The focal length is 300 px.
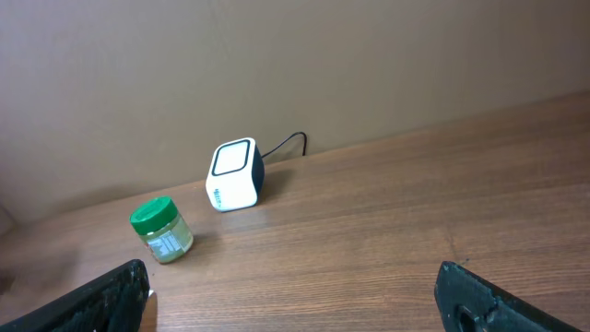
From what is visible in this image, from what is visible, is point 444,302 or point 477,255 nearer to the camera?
point 444,302

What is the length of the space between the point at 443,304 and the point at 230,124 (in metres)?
0.601

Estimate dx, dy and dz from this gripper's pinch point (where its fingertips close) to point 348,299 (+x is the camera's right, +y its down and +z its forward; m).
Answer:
(0.056, 0.100, 0.205)

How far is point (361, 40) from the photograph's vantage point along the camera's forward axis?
1.744 feet

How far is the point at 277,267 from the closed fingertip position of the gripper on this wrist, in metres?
0.291

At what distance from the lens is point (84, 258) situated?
558 millimetres

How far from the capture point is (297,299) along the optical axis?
1.048ft

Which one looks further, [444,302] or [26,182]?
[26,182]

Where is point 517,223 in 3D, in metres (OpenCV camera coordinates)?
(0.240, 0.062, 0.316)

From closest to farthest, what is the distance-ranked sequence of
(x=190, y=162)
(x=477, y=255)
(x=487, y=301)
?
(x=487, y=301) < (x=477, y=255) < (x=190, y=162)

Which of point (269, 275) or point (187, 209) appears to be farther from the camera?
point (187, 209)

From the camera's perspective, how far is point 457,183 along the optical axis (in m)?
0.407

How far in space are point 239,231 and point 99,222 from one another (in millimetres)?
425

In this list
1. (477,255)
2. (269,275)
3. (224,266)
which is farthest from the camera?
(224,266)

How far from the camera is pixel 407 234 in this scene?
1.154ft

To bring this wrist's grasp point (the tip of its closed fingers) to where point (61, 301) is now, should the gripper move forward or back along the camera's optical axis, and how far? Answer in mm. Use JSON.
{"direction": "back", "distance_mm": 29}

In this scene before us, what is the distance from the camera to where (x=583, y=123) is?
17.17 inches

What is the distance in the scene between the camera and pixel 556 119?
465 mm

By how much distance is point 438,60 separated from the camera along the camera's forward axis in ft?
1.736

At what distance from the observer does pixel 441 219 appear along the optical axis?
1.167ft

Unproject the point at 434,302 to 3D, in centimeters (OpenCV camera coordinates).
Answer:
(12.9, 12.4, 26.8)

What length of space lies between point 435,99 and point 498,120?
0.361ft

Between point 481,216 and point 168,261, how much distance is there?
0.429m

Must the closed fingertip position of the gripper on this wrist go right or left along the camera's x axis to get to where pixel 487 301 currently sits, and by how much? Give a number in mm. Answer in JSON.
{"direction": "right", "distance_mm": 47}

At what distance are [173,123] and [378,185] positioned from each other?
18.28 inches

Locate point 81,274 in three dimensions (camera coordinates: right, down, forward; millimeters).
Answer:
(-362, 188, 509)

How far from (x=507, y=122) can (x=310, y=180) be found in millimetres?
351
